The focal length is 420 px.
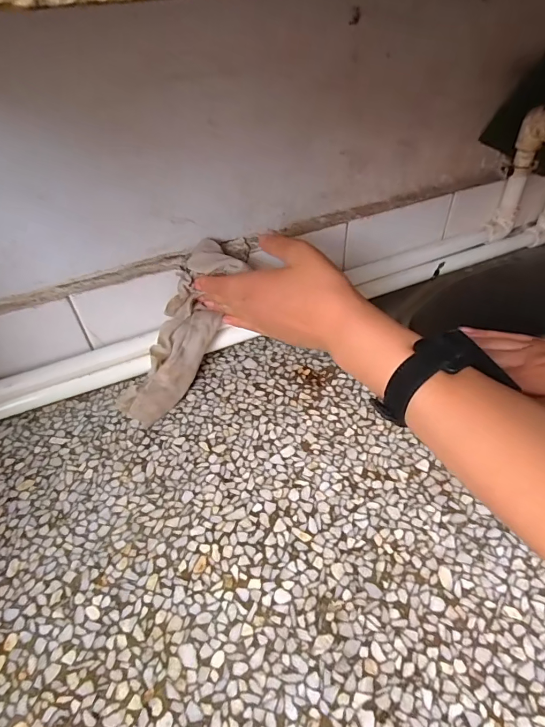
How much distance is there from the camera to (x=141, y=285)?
0.415 metres

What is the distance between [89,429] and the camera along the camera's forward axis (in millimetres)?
403

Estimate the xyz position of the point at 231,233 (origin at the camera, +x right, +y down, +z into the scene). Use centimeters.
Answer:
(-4.3, -13.5, 43.4)

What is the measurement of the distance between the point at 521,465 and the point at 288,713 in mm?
198

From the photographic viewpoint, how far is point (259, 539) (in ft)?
1.053

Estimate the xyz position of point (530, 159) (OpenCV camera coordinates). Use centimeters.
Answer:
(29.9, -23.7, 48.5)

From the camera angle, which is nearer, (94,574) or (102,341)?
(94,574)

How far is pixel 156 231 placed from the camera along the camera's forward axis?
15.68 inches

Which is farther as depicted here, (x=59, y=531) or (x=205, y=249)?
(x=205, y=249)

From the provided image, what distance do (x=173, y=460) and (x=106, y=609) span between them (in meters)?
0.122

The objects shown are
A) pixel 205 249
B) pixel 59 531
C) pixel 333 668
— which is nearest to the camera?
pixel 333 668

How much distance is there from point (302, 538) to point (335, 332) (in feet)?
0.526

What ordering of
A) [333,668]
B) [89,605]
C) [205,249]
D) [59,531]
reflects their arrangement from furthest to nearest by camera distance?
1. [205,249]
2. [59,531]
3. [89,605]
4. [333,668]

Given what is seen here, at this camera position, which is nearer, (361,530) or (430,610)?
(430,610)

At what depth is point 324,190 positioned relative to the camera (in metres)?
0.450

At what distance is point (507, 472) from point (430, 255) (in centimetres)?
37.6

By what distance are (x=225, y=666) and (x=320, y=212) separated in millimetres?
421

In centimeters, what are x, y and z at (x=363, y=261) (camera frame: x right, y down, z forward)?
(11.1, -12.4, 50.7)

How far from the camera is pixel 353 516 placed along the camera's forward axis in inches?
13.01

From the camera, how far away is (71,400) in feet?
1.404

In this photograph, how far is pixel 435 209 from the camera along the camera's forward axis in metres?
0.511

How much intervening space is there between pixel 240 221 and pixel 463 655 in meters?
0.401

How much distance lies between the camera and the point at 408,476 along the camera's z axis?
1.160 feet
